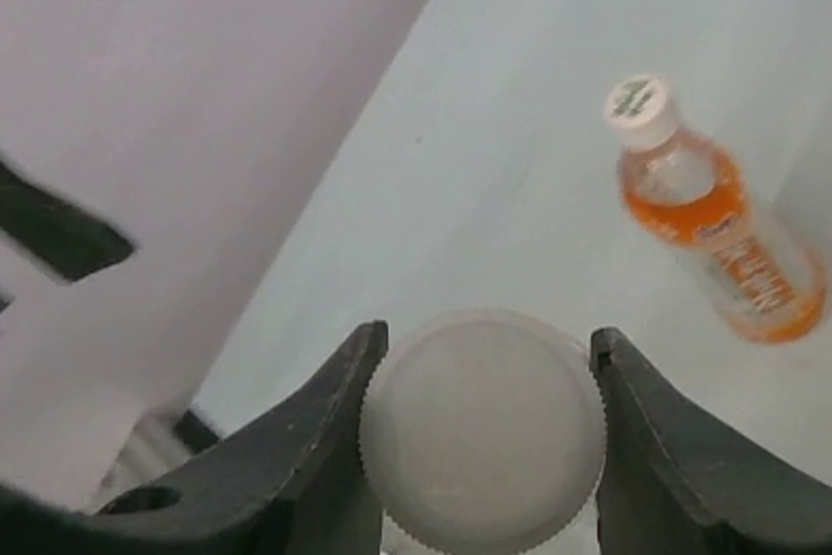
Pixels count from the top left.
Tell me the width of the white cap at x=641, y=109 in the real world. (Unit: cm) That'd be about 2.7 centimeters.
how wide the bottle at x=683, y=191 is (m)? I'd put it at 0.042 meters.
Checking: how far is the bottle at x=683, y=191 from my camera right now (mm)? Maybe 370 millimeters.
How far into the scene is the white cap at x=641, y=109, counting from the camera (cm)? 35.2 centimeters or so.
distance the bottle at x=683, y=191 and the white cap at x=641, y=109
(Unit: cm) Around 4.4 centimeters.
